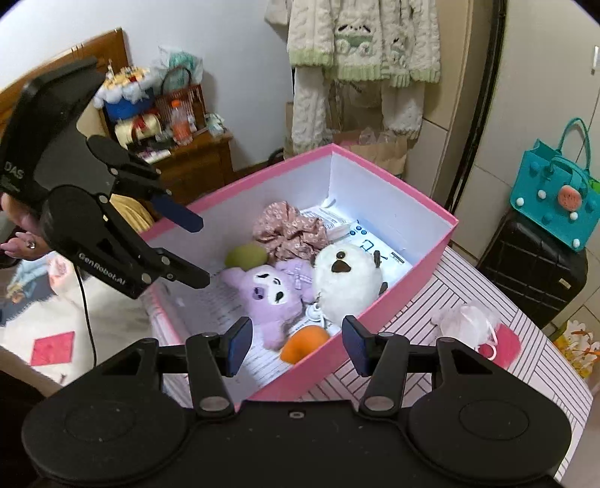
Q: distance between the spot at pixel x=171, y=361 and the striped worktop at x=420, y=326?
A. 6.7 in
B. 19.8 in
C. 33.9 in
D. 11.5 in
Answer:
D.
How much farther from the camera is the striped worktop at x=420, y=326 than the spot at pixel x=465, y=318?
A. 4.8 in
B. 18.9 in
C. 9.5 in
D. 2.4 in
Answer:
D.
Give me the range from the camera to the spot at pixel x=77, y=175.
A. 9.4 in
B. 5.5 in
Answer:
B.
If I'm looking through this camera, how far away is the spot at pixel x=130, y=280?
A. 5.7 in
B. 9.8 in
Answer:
A.
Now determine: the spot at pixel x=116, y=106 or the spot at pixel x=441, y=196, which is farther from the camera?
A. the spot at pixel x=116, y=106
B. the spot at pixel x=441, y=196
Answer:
B.
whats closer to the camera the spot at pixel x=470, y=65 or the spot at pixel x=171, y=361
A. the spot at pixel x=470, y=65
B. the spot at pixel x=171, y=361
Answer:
B.
